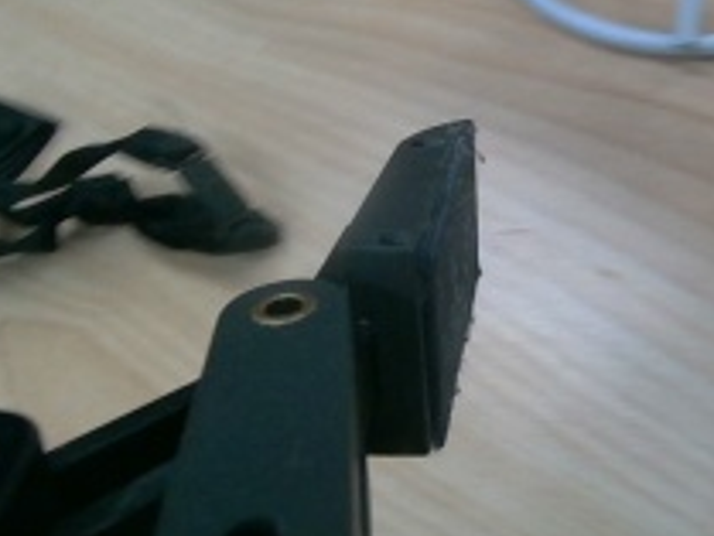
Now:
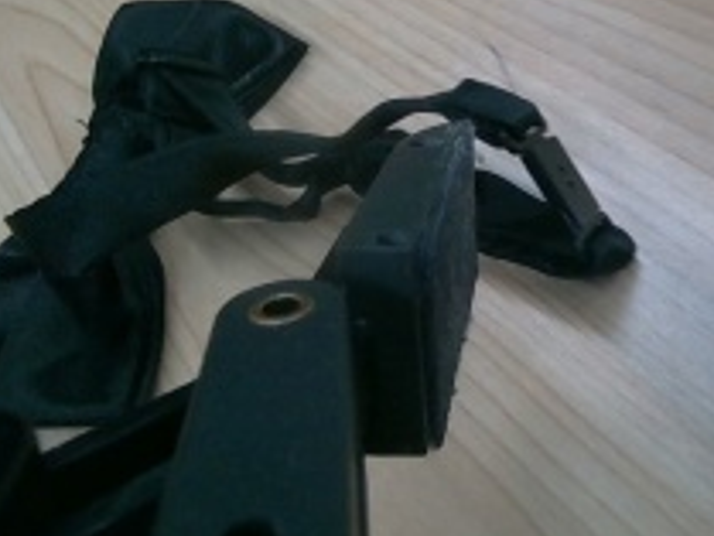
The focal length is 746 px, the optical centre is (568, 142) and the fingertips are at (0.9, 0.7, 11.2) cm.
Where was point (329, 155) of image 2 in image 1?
[59, 195]
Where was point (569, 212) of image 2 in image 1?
[214, 208]
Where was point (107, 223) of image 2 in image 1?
out of view
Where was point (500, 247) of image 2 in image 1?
[179, 243]
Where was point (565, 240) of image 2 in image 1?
[211, 228]
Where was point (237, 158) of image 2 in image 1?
out of view
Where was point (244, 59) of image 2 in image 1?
out of view
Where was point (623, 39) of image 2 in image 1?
[296, 84]
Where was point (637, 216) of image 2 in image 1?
[290, 211]
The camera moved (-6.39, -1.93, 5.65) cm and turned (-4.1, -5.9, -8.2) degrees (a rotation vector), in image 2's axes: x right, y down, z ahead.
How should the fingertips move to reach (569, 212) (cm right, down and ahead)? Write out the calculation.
Same point in image 1: (214, 208)
Lens distortion: small
Corrected for the turn = (214, 208) rotated by (4.1, 5.9, 8.2) degrees = (303, 109)
Parallax in x = 303 - 569 = -266 px
Pixels from centre = 303 - 568 = -265 px
Depth = (focal length × move right - pixels from centre × move ahead) / parallax = (746 × (-6.39) - (-265) × 5.65) / (-266) = (-4766.94 - (-1497.25)) / (-266) = -3269.69 / (-266) = 12.3 cm
Right of the camera = (x - centre x) × depth / focal length = (569 - 568) × 12.3 / 746 = 0.0 cm
Down from the camera = (y - centre y) × depth / focal length = (212 - 142) × 12.3 / 746 = 1.2 cm
From the fingertips = (right, down, depth) - fingertips = (0.0, 1.2, 12.3) - (0.9, 0.7, 11.2) = (-0.9, 0.5, 1.1) cm
Would closing now pinch that exact spot? maybe
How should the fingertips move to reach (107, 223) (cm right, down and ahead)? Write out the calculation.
Same point in image 1: out of view, so can't triangulate
Depth by eye ≈ 12.8 cm
Right of the camera = (x - centre x) × depth / focal length = (107 - 568) × 12.8 / 746 = -7.9 cm
Down from the camera = (y - centre y) × depth / focal length = (223 - 142) × 12.8 / 746 = 1.4 cm
From the fingertips = (right, down, depth) - fingertips = (-7.9, 1.4, 12.8) - (0.9, 0.7, 11.2) = (-8.8, 0.7, 1.6) cm
Would closing now pinch that exact spot? no
